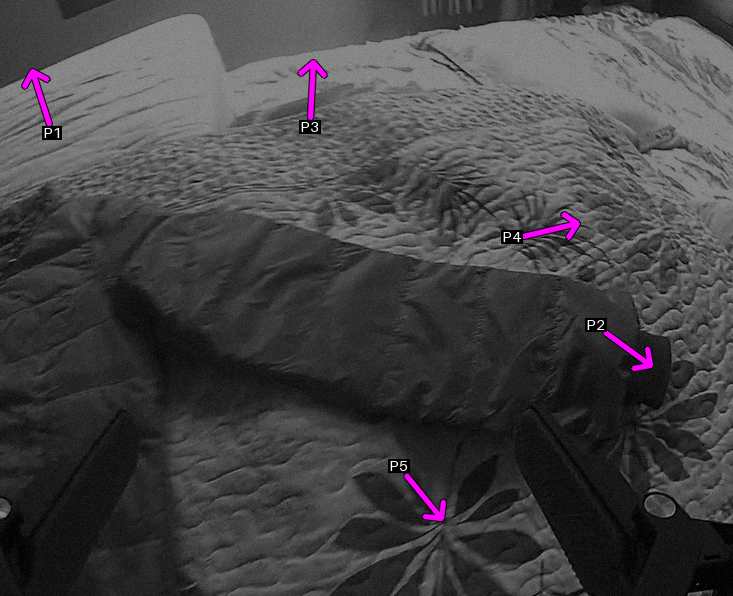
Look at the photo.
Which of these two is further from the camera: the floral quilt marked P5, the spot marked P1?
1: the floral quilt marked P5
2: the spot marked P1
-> 2
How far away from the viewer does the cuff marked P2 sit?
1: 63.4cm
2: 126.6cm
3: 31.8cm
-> 3
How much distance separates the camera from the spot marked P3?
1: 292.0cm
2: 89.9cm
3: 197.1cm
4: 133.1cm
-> 4
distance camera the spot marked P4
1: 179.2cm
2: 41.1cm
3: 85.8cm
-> 2
